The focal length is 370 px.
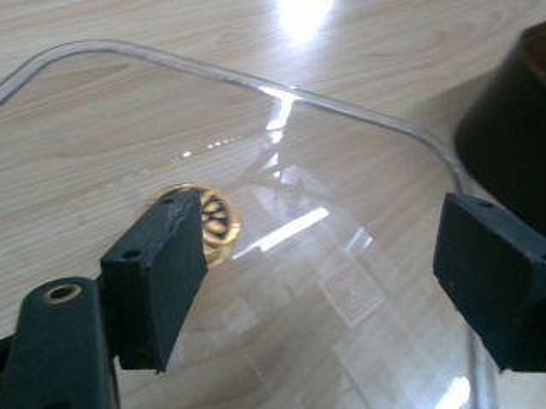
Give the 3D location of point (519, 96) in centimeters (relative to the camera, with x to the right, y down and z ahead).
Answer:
(12.0, -5.3, 17.4)

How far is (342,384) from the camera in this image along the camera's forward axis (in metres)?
0.134

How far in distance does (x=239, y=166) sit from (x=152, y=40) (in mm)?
119

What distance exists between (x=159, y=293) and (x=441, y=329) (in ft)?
0.414

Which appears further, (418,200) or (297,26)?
(297,26)

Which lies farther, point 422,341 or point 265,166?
point 265,166

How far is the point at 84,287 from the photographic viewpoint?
0.068 m

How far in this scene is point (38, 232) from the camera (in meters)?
0.153

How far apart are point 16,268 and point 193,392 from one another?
83mm

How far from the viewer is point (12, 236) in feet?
0.496

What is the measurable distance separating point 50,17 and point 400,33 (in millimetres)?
252

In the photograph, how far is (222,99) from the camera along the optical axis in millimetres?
216

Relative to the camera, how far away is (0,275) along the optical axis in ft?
0.465

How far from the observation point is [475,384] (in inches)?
5.53

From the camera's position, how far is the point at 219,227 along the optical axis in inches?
4.79

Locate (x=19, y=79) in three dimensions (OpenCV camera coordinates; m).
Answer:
(-0.136, -0.068, 0.203)

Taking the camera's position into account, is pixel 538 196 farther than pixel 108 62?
No

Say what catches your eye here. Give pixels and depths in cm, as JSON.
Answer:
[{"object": "small gold knob", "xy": [217, 222], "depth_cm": 12.6}]
